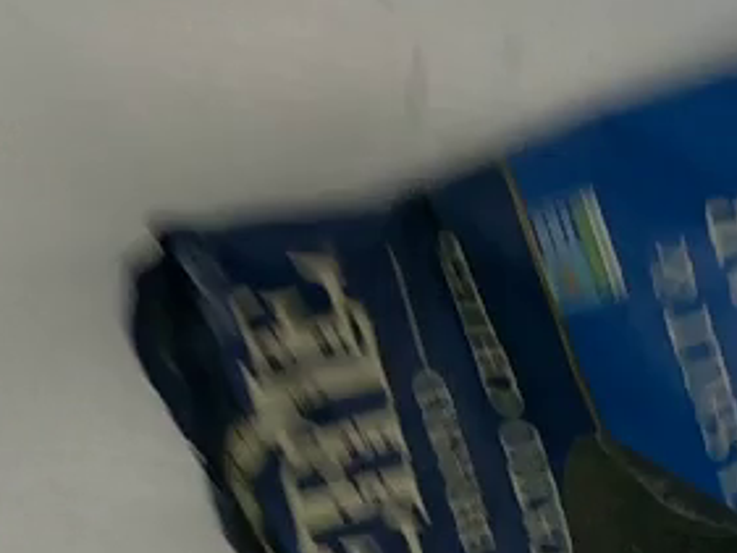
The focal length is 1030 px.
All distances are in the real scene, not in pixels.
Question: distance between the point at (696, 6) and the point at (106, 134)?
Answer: 140 mm.

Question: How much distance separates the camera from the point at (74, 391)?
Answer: 250 mm.

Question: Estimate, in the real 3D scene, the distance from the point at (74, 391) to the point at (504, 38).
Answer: 133 mm.

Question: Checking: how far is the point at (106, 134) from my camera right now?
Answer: 240 mm.

